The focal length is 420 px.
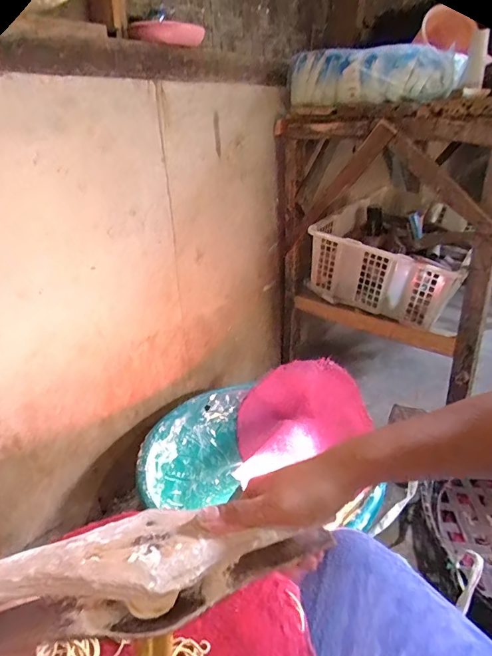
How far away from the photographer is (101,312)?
768mm

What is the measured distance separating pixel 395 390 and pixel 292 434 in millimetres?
531

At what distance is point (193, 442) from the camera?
3.032 feet

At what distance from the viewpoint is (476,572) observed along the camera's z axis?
590 mm

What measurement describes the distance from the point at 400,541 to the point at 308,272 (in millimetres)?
651

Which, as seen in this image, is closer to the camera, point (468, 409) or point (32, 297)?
point (468, 409)

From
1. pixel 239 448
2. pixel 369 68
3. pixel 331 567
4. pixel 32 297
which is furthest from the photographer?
pixel 239 448

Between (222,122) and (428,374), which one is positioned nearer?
(222,122)

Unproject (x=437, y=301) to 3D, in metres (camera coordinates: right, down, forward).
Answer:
(0.422, -0.058, 0.924)

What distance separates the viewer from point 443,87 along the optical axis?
0.76 metres

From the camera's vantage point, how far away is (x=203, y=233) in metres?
0.90

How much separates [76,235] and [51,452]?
1.248 ft

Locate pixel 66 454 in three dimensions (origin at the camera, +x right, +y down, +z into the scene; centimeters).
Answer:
(-32.9, 23.1, 77.0)

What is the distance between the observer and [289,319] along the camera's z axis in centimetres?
126.9

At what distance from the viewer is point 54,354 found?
0.71m

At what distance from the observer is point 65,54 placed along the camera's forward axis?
61.8 cm

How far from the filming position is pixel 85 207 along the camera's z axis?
2.228ft

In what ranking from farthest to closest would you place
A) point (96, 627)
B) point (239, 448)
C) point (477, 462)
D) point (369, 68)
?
point (239, 448), point (369, 68), point (477, 462), point (96, 627)

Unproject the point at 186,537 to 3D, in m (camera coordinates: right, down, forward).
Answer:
(-0.044, 0.154, 0.308)

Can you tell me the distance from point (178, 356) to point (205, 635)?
59.2 cm

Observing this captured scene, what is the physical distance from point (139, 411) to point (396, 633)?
607 millimetres

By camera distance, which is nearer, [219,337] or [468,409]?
[468,409]

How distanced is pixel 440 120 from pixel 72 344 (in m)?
0.77
